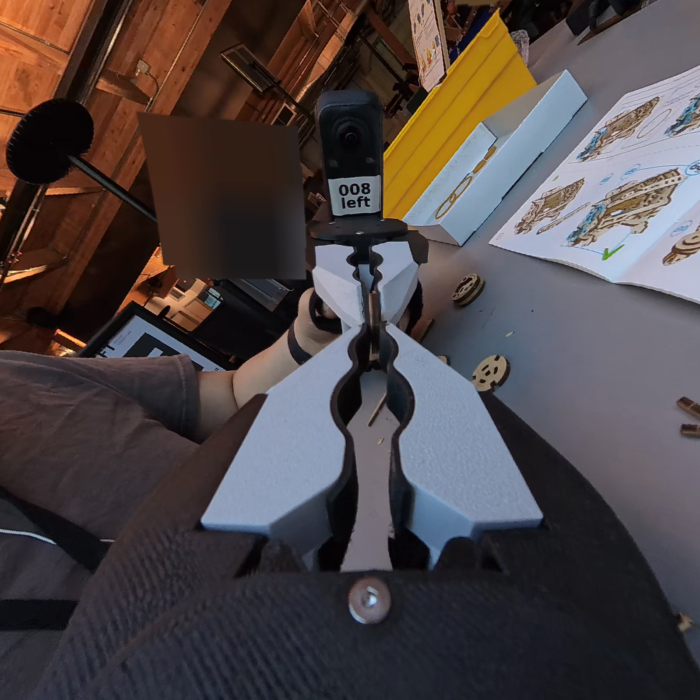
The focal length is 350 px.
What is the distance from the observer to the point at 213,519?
66 mm

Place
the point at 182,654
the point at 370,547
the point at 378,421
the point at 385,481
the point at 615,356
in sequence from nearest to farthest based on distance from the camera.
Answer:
the point at 182,654 < the point at 615,356 < the point at 370,547 < the point at 385,481 < the point at 378,421

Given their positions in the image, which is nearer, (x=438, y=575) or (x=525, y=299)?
(x=438, y=575)

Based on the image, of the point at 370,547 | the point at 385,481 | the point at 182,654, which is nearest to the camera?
the point at 182,654

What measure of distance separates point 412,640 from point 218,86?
5.823 metres

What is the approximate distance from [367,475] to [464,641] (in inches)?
7.70

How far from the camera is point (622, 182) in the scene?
0.187 m

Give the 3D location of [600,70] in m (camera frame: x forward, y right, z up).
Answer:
(0.323, 0.241, 0.266)

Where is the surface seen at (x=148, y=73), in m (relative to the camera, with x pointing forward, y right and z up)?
(4.349, -2.309, 3.202)

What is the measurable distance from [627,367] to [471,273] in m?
0.179

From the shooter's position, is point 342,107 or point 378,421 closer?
point 342,107

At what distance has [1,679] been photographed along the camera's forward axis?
0.657 ft

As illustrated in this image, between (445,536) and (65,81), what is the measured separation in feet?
14.902

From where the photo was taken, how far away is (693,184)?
14.7 centimetres

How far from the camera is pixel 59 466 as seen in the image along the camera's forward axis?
0.973 ft

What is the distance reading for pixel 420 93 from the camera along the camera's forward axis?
102.8cm

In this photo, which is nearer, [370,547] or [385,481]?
[370,547]

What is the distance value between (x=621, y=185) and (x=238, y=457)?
0.234 meters

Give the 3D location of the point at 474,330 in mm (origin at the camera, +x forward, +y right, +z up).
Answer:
(234, 85, 13)

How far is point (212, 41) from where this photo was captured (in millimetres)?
4288

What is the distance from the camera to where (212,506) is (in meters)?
0.069

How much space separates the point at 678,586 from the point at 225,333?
136.9 centimetres

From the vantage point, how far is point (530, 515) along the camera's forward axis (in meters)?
0.062
